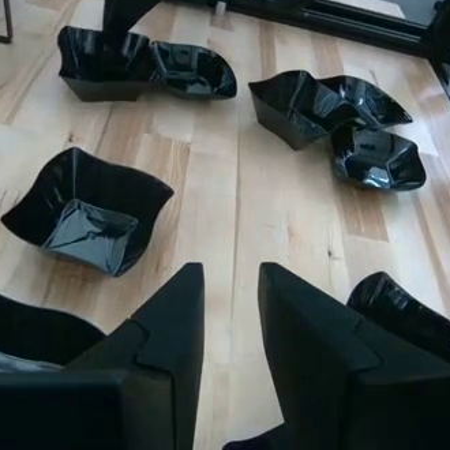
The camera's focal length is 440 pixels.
**Current distance from fingertips to the square black dish at (89, 209)? Tell me briefly.**
The fingertips are 0.239 m from the square black dish at (89, 209).

